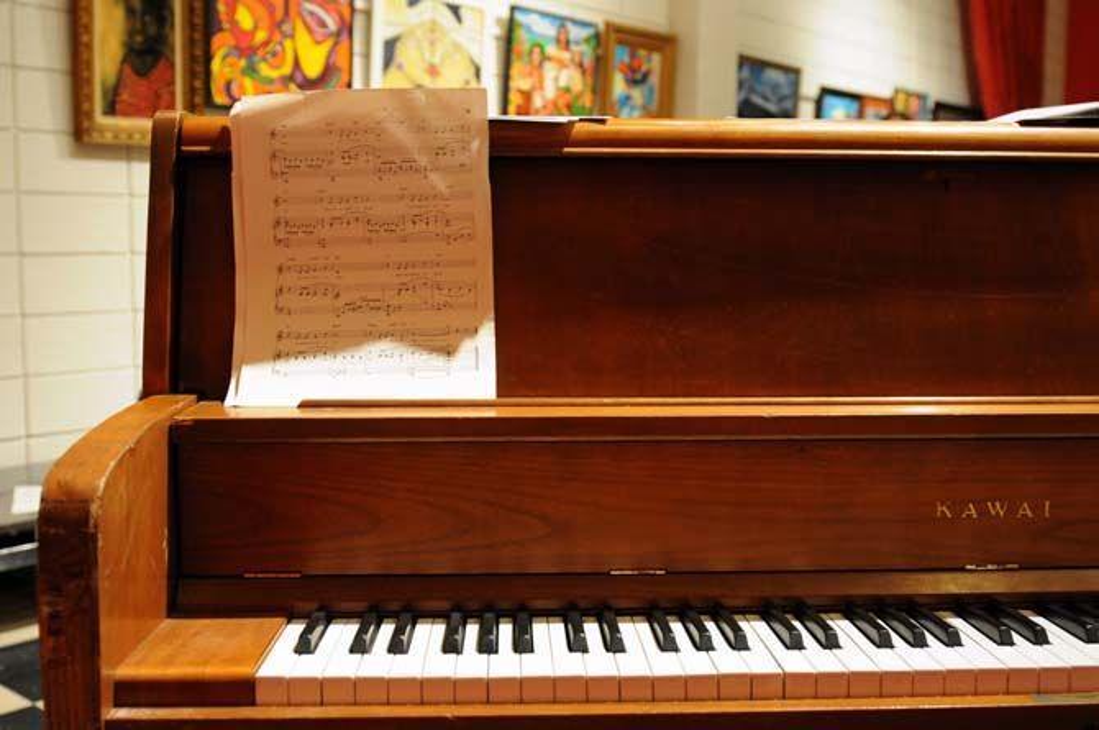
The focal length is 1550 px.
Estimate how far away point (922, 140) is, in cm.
142.9
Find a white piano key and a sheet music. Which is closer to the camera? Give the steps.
White piano key: pixel (1004, 657), depth ≈ 125.9 cm
Sheet music: pixel (361, 246), depth ≈ 139.5 cm
Comparison: 125.9 < 139.5
Closer: white piano key
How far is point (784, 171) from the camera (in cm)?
145.3
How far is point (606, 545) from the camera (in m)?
1.336
